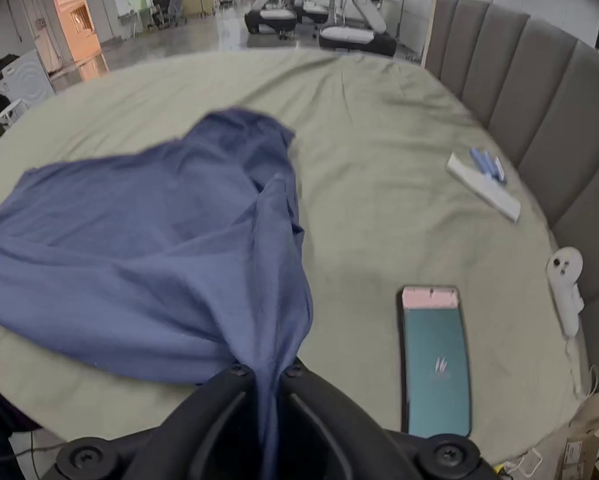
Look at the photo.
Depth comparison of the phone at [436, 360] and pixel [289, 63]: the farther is pixel [289, 63].
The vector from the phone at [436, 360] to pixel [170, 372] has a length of 236 millimeters.
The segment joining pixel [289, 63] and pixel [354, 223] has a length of 621 millimeters.
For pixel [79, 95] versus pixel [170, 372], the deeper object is pixel [79, 95].
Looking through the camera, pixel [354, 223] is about 296 millimeters away.
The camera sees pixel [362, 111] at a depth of 463 millimeters.
